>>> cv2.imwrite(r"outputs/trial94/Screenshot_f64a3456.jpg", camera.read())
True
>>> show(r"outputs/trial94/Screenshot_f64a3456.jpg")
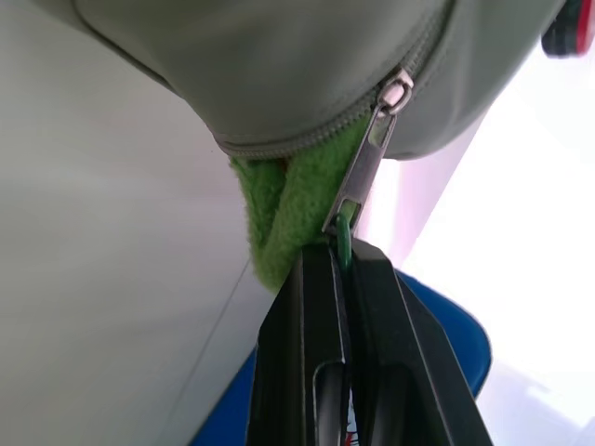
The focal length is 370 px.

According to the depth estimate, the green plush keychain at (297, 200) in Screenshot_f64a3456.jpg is 3.4 in from the camera.
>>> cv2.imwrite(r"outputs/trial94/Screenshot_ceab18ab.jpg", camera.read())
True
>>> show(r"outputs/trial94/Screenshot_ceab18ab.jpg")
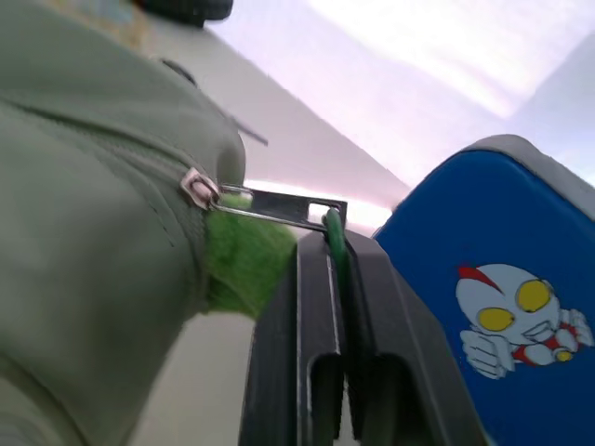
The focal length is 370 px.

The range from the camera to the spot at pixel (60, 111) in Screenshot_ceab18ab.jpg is 4.2 in.
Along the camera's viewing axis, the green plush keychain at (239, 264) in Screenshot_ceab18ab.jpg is 3.9 in out.
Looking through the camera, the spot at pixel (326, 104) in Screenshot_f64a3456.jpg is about 3.2 in away.
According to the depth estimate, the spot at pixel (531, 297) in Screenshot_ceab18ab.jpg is 10.4 in from the camera.
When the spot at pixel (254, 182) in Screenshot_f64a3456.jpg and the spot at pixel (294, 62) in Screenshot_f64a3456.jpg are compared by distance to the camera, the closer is the spot at pixel (294, 62) in Screenshot_f64a3456.jpg.
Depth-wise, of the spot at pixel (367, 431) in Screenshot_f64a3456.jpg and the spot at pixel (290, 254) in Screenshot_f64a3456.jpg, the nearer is the spot at pixel (367, 431) in Screenshot_f64a3456.jpg.
